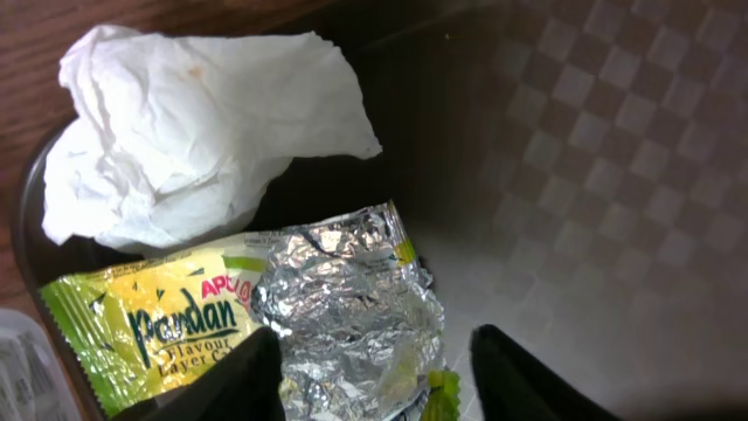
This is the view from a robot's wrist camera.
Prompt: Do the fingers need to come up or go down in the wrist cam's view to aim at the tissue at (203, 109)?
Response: Up

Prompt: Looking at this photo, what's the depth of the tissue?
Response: 11.1 cm

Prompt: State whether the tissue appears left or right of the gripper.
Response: Left

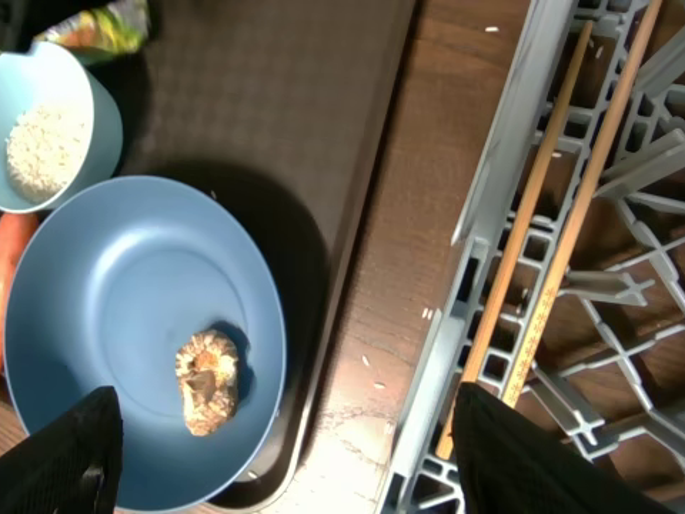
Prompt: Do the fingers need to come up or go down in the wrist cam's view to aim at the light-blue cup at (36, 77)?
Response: Up

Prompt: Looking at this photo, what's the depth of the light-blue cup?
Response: 34.0 cm

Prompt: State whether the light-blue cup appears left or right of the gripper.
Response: Left

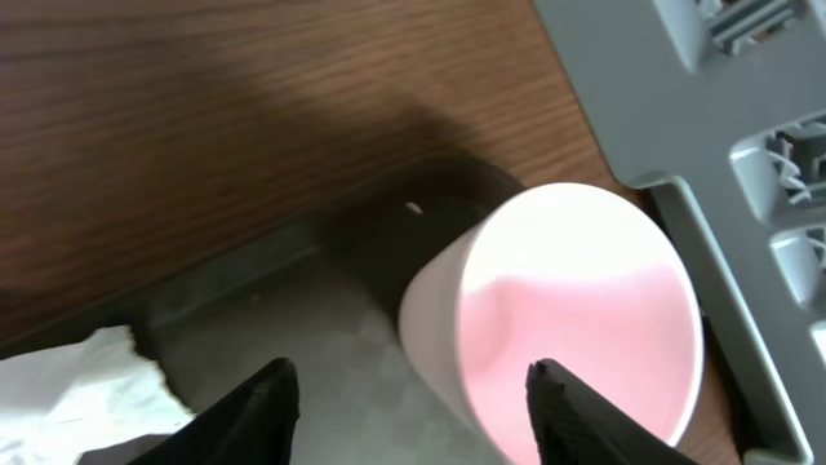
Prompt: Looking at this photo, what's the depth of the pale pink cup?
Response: 15.5 cm

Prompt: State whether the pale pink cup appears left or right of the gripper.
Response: Right

